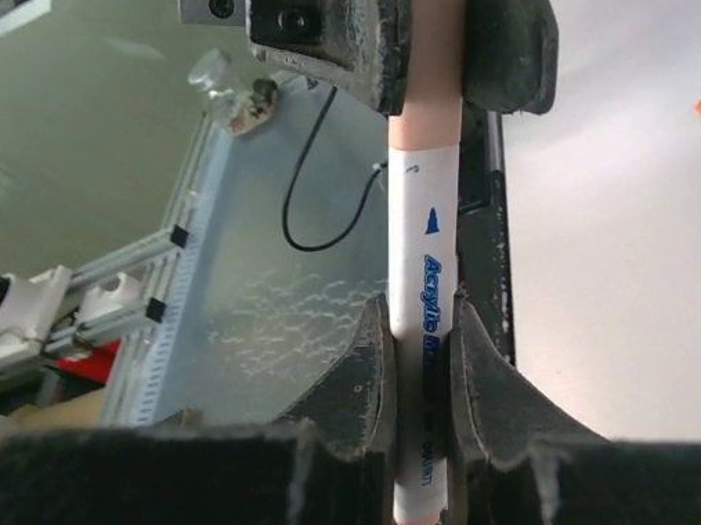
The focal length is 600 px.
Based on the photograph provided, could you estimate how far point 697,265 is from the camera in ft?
1.356

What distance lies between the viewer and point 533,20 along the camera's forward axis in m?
0.085

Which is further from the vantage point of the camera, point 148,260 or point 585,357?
point 148,260

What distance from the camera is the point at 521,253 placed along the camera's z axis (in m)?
0.522

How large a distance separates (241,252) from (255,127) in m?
0.247

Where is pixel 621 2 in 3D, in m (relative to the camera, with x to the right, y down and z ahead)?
(0.290, -0.280, 0.596)

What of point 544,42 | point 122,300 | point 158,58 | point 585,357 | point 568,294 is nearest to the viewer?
point 544,42

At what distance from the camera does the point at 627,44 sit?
56.2 centimetres

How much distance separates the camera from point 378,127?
754 millimetres

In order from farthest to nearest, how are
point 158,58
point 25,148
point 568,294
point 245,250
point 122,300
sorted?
point 25,148, point 158,58, point 122,300, point 245,250, point 568,294

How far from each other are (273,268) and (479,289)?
11.66 inches

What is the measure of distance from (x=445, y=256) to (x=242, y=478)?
8.3 centimetres

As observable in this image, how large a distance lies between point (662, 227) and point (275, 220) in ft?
1.608

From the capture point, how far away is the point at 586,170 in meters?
0.520

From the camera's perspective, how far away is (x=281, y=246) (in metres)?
0.757

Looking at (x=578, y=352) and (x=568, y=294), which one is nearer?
(x=578, y=352)

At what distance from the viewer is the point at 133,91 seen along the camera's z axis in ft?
5.301

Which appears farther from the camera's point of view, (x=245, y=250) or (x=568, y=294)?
(x=245, y=250)

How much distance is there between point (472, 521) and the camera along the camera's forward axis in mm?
53

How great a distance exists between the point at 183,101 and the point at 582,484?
1.718 m

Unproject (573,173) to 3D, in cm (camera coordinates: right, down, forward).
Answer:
(20.6, -8.3, 52.8)

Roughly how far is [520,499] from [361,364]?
2.53 inches

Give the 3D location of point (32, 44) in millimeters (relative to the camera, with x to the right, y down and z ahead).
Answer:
(-747, -519, 1507)
